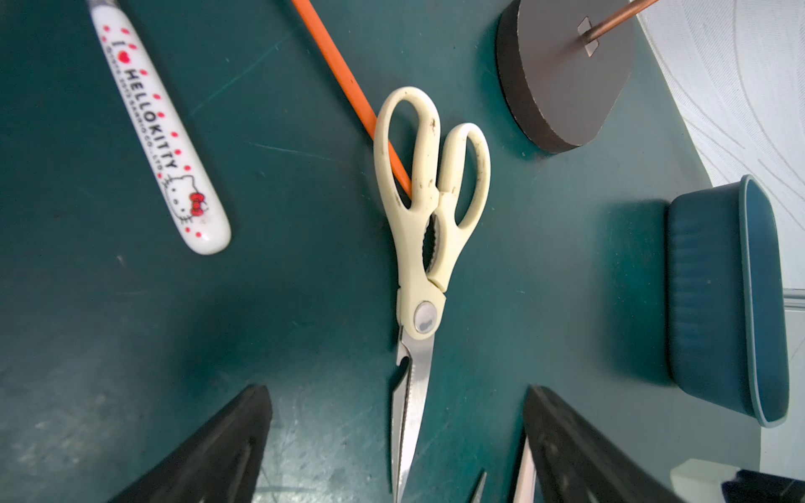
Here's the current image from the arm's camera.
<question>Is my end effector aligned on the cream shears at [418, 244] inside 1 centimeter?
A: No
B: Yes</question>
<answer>A: No</answer>
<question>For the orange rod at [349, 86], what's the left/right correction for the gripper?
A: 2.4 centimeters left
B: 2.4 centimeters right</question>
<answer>A: 2.4 centimeters left</answer>
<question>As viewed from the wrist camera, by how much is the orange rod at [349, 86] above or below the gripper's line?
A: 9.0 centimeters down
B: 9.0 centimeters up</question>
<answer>B: 9.0 centimeters up</answer>
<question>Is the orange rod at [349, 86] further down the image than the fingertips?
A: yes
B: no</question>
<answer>B: no</answer>
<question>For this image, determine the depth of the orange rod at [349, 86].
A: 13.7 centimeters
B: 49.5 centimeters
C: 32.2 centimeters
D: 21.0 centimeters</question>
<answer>A: 13.7 centimeters</answer>
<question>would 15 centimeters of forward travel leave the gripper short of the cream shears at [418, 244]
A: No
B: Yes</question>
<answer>A: No</answer>
